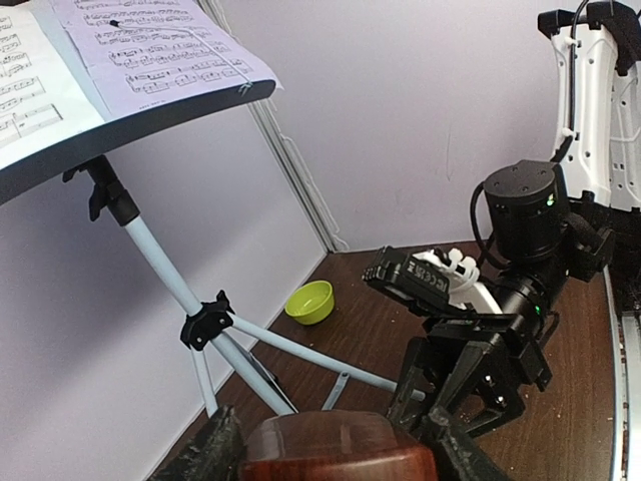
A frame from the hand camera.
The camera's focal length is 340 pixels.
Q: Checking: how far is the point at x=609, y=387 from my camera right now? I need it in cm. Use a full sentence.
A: The point at x=609, y=387 lies at roughly 30.2cm from the camera.
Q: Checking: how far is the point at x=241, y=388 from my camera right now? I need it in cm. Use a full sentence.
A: The point at x=241, y=388 lies at roughly 64.1cm from the camera.
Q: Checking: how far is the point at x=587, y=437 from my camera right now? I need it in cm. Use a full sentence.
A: The point at x=587, y=437 lies at roughly 27.2cm from the camera.
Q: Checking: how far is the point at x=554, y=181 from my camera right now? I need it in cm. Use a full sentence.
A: The point at x=554, y=181 lies at roughly 19.8cm from the camera.
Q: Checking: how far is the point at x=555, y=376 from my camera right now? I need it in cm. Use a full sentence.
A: The point at x=555, y=376 lies at roughly 36.3cm from the camera.
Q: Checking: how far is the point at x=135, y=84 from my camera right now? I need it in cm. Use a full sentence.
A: The point at x=135, y=84 lies at roughly 24.5cm from the camera.
